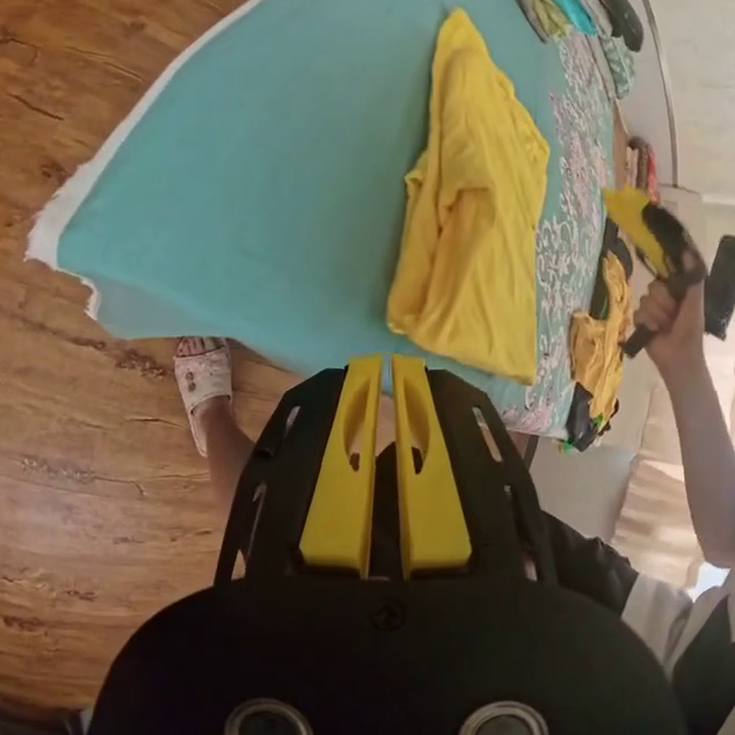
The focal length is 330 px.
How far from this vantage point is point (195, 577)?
2.313 ft

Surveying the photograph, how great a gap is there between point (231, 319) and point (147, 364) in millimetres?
555

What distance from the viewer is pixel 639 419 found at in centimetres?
140.1

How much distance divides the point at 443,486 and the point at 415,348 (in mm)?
182

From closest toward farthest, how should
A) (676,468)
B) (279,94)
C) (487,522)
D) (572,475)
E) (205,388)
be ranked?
(487,522) < (279,94) < (205,388) < (676,468) < (572,475)

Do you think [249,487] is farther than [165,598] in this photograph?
No

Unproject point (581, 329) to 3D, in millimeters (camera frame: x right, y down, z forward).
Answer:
(446, -79, 589)

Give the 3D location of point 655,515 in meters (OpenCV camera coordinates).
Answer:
(1.573, 0.833, 1.248)

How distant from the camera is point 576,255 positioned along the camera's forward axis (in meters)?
0.59

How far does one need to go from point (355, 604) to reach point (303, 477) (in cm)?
3.5

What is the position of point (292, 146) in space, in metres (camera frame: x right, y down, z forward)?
(-0.045, -0.124, 0.159)

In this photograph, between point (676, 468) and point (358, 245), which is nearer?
point (358, 245)

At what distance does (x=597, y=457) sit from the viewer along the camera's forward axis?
1.60 metres

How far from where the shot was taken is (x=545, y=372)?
1.677 ft

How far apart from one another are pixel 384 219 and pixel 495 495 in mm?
193

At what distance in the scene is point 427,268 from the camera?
0.709 ft

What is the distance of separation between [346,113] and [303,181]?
6.3 cm

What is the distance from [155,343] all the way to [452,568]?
687mm

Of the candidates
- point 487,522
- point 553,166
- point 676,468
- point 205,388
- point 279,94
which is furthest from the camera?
point 676,468

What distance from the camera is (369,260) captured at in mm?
208

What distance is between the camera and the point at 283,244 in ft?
0.55

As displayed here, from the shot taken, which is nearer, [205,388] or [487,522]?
[487,522]

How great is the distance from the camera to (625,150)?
1.13 metres
